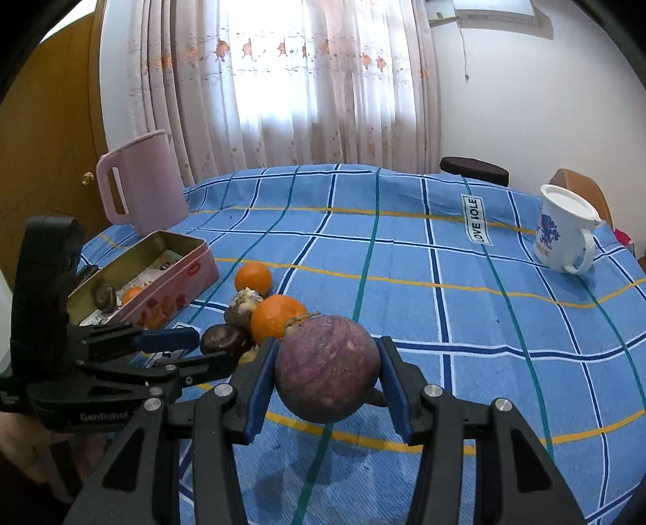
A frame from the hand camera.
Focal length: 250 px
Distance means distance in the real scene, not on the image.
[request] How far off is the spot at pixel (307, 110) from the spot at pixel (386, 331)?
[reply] Approximately 1.383 m.
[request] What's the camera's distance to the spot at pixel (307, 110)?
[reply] I'd estimate 1.158 m.
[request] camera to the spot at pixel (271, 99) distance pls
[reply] It's about 1.027 m away.
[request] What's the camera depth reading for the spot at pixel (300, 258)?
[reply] Looks like 0.289 m.
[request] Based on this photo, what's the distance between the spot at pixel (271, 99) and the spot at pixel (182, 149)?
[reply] Roughly 0.537 m in a straight line.
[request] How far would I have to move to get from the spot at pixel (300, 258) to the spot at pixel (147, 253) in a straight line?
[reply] Just about 0.241 m.
